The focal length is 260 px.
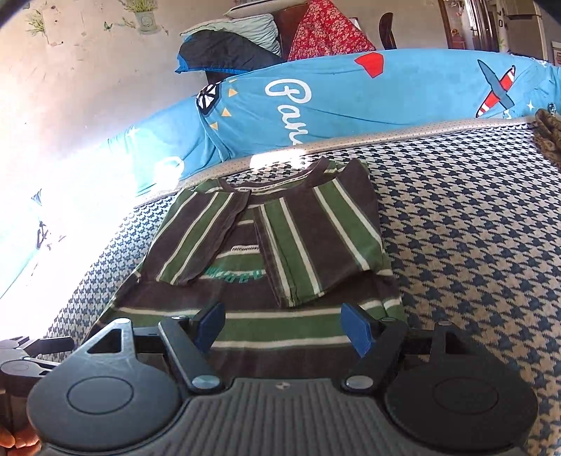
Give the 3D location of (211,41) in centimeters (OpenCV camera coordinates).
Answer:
(-35.5, -101.2, 98.7)

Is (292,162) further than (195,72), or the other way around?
(195,72)

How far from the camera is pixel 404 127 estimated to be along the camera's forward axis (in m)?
0.43

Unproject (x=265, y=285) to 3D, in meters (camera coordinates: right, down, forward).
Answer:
(-0.017, 0.043, 0.265)

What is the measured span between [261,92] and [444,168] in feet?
1.17

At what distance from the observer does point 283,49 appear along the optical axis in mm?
1090

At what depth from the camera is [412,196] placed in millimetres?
297

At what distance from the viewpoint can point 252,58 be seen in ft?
3.52

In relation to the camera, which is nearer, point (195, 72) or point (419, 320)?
point (419, 320)

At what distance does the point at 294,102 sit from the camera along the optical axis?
1.465 feet

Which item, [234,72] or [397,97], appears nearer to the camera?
[397,97]

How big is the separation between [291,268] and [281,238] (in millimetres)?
50

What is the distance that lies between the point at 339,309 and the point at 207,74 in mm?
1571

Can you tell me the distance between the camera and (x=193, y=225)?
37.3 centimetres

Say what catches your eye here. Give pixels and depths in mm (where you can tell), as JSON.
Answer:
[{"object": "blue printed bolster", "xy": [350, 101], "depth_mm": 433}, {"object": "crumpled brown patterned cloth", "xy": [550, 136]}]

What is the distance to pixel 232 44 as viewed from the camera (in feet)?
3.34

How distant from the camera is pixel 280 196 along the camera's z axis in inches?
14.43

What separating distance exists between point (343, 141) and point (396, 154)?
0.11 m
